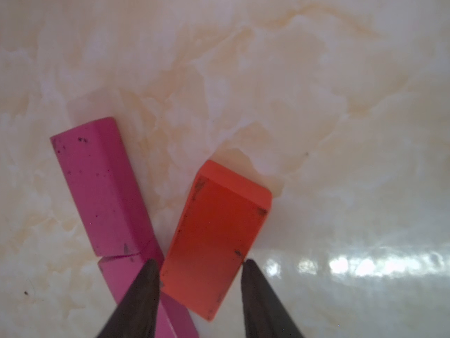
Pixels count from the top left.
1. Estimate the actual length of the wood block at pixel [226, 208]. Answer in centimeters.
Roughly 5.9 cm.
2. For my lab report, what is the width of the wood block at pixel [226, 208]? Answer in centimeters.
Roughly 2.8 cm.
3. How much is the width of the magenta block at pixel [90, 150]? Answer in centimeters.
Roughly 3.1 cm.
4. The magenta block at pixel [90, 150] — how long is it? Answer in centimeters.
Roughly 6.0 cm.
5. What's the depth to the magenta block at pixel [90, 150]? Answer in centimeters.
Roughly 10.3 cm.
